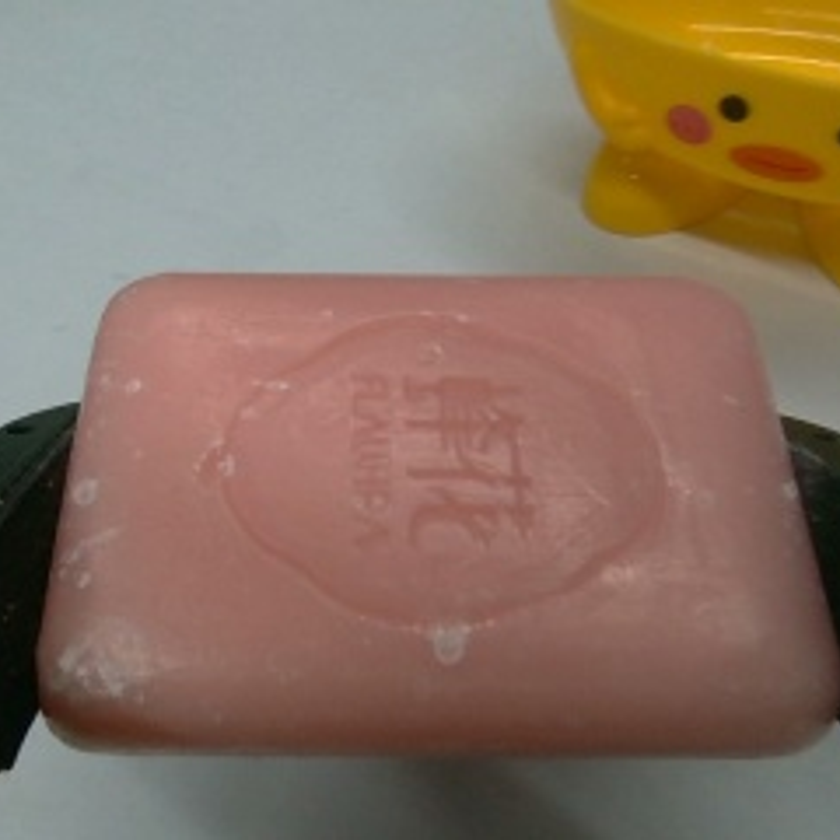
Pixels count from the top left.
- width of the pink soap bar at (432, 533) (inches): 1.9
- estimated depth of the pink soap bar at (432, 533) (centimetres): 7.0
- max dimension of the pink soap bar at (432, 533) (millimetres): 71
